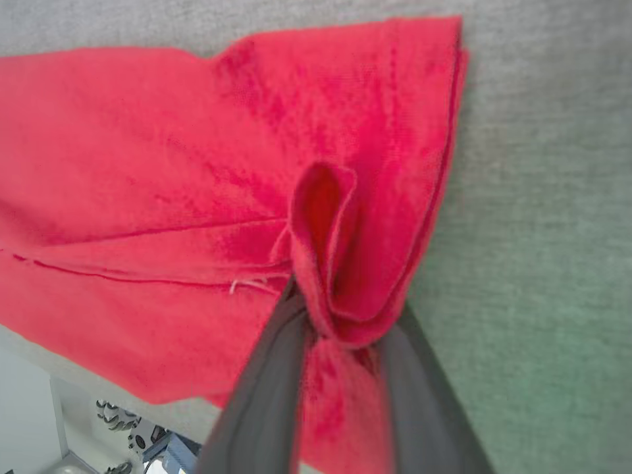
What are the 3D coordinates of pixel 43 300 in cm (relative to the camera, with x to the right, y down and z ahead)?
(-16.4, 3.8, 20.0)

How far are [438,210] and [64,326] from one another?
223 millimetres

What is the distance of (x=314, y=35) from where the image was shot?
84 mm

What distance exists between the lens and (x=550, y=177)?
7.1cm

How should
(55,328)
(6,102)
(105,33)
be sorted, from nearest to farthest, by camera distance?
(105,33) < (6,102) < (55,328)

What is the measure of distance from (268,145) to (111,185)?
0.084m

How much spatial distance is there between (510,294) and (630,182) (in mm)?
36

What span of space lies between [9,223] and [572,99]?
0.825ft

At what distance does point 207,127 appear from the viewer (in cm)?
11.0

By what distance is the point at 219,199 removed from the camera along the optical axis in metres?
0.117

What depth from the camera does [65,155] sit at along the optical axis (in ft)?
0.493

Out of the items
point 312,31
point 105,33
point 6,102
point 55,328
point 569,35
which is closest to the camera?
point 569,35

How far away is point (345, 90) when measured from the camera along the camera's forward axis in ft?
0.275

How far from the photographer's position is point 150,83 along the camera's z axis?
11.5 cm

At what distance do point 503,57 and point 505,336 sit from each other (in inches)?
2.77

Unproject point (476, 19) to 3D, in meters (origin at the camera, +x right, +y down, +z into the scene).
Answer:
(0.037, -0.051, 0.071)

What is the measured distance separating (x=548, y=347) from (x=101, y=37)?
0.185 metres

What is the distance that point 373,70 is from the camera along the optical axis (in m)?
0.079

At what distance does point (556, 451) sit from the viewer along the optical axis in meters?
0.085

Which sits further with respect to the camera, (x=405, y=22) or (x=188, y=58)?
(x=188, y=58)

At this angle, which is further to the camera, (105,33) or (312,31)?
(105,33)

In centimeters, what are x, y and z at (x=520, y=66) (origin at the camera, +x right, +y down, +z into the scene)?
(4.6, -3.9, 6.9)
